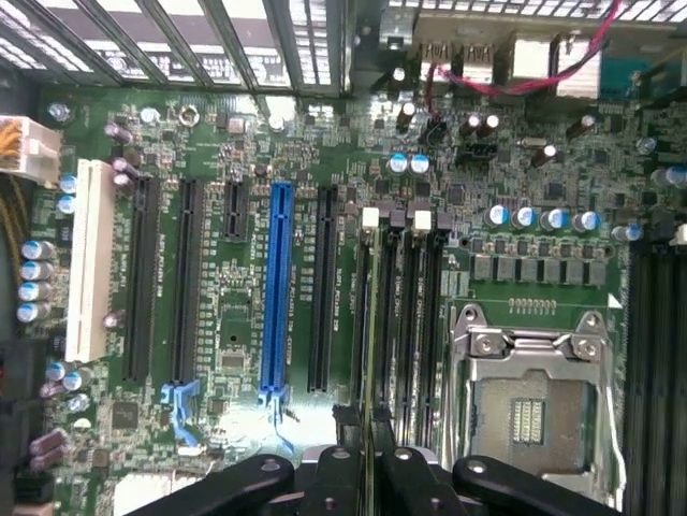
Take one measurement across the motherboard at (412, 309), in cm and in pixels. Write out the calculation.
Actual size: about 26.4 cm
Endpoints: (44, 300), (625, 315)
Size in the image = sqrt((625 - 44)^2 + (315 - 300)^2) = 581 px
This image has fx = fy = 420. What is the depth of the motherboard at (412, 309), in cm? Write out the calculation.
Depth = focal length * actual size / size in the image = 420 * 26.4 / 581 = 19.1 cm
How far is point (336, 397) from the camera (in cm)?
19.0
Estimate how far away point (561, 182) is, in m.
0.193
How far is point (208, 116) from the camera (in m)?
0.193
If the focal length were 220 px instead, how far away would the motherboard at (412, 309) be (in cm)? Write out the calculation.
Depth = focal length * actual size / size in the image = 220 * 26.4 / 581 = 10.0 cm
